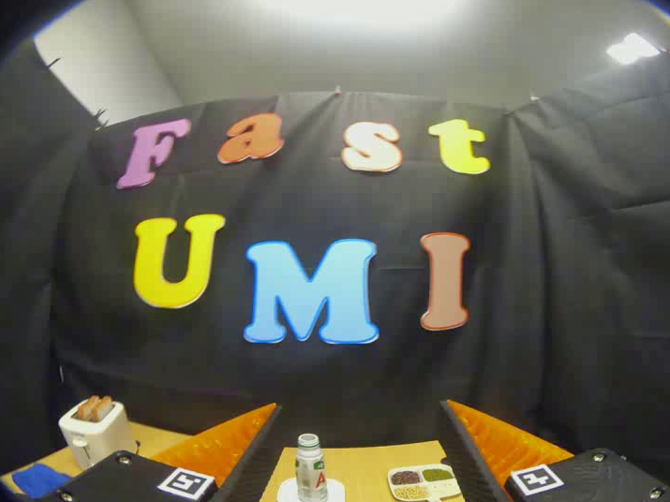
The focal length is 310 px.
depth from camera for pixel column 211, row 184 About 83.4 cm
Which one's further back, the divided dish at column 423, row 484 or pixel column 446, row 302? Pixel column 446, row 302
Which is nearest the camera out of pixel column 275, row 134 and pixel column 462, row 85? Pixel column 275, row 134
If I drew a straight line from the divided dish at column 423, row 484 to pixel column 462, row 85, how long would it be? About 181.5 cm
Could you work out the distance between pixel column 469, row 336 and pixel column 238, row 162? About 86.8 cm
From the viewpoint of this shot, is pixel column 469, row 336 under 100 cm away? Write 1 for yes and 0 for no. 1
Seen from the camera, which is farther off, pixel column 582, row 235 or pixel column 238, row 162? Pixel column 238, row 162
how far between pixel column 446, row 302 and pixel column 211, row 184 About 76.5 cm
